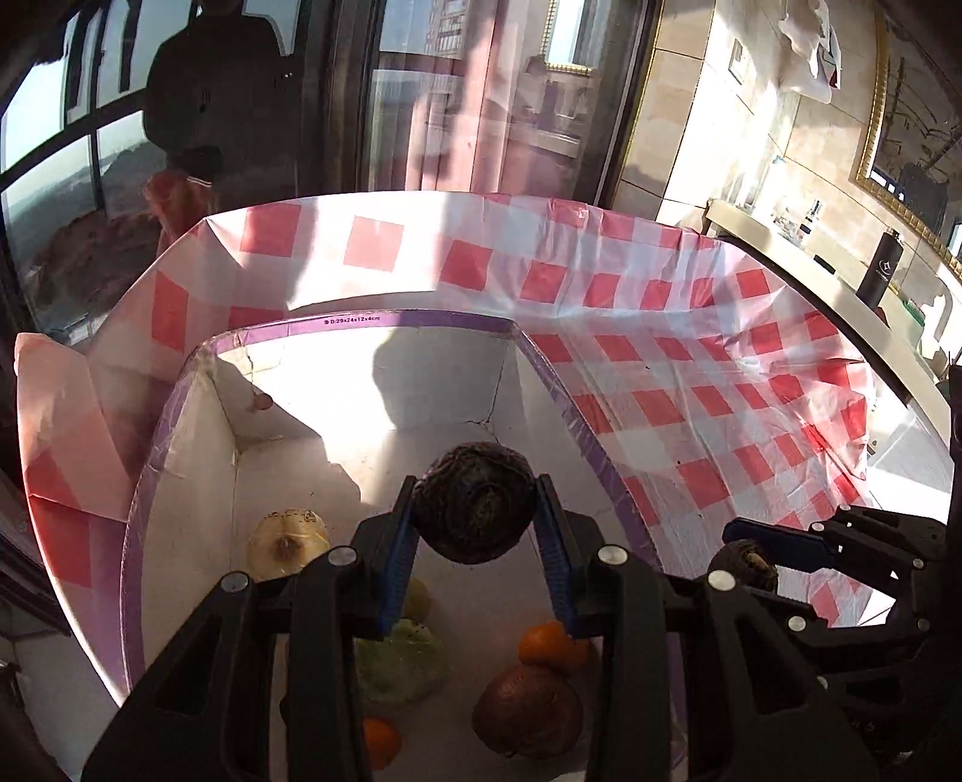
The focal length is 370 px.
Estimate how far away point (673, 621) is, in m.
0.063
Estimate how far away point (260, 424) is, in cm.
27.9
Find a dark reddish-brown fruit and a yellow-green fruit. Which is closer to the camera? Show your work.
Dark reddish-brown fruit: pixel (472, 506), depth ~ 10.3 cm
Yellow-green fruit: pixel (415, 609), depth ~ 20.9 cm
Compare the depths: 10.3 < 20.9
Closer to the camera: dark reddish-brown fruit
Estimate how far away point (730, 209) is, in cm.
59.7
